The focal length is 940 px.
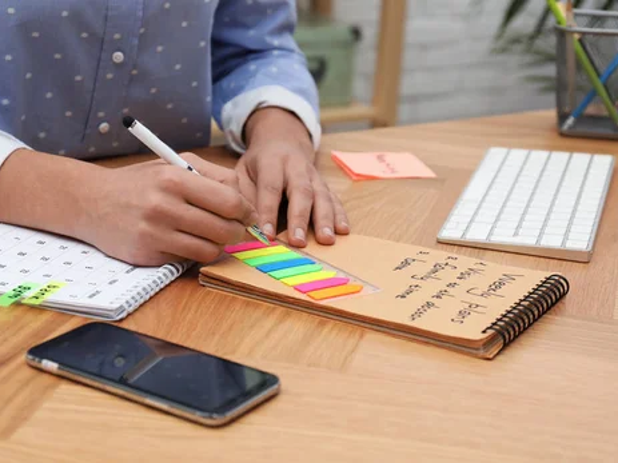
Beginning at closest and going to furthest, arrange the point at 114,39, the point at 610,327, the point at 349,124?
the point at 610,327
the point at 114,39
the point at 349,124

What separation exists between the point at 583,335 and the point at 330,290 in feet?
0.62

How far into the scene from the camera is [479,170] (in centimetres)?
111

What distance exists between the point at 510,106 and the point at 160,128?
2.16 m

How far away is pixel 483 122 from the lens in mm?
1365

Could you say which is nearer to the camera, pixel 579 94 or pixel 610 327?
pixel 610 327

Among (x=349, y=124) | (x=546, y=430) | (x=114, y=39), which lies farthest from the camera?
(x=349, y=124)

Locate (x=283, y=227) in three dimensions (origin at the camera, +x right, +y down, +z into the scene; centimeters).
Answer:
(-2, 0, 88)

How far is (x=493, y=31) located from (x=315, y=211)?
229 cm

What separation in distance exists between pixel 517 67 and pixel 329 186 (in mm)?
2200

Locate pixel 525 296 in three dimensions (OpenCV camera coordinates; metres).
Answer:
(0.16, 0.05, 0.72)

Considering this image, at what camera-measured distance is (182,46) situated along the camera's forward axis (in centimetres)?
111

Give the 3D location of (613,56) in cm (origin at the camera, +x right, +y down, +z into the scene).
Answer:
(40, -23, 126)

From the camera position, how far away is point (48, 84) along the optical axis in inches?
40.8

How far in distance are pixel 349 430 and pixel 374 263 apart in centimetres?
25

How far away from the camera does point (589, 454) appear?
0.54 metres

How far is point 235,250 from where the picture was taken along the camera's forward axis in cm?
80

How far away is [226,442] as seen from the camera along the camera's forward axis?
1.75 ft

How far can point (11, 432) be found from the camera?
0.53 meters

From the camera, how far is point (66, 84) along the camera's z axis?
1.05 meters

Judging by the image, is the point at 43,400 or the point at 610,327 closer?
the point at 43,400

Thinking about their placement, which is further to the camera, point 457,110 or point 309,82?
point 457,110

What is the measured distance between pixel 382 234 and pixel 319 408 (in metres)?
0.33
